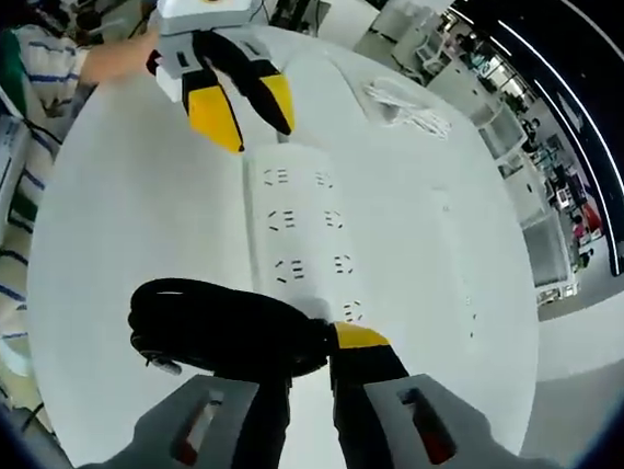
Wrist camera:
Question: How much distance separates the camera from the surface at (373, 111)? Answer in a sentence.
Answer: The distance between the lens and the surface at (373, 111) is 14.9 inches.

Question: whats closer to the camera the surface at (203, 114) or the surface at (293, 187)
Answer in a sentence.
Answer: In the comparison between the surface at (203, 114) and the surface at (293, 187), the closer to the camera is the surface at (203, 114).

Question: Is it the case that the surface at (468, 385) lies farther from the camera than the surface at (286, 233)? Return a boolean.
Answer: true

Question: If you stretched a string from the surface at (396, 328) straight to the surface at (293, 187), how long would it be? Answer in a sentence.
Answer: distance from the surface at (396, 328) to the surface at (293, 187) is roughly 7.8 inches

